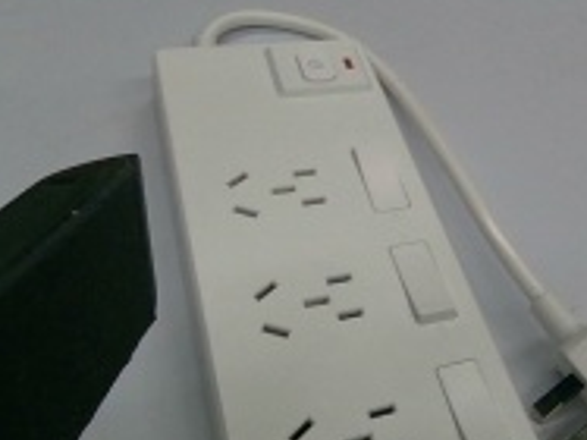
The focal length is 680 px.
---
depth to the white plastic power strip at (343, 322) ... 21 cm
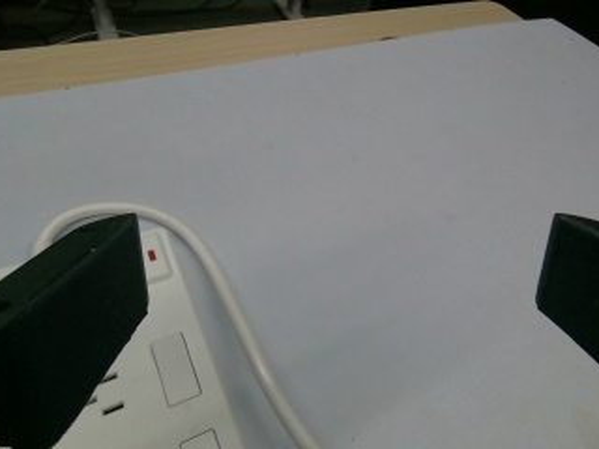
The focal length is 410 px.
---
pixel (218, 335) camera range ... 21 cm
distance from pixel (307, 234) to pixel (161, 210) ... 9 cm
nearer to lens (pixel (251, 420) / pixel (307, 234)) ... pixel (251, 420)
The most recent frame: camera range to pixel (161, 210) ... 25 cm
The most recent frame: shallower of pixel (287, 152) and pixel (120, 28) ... pixel (287, 152)
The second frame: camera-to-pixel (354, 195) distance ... 28 cm
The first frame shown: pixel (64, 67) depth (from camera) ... 30 cm
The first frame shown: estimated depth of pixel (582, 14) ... 36 cm
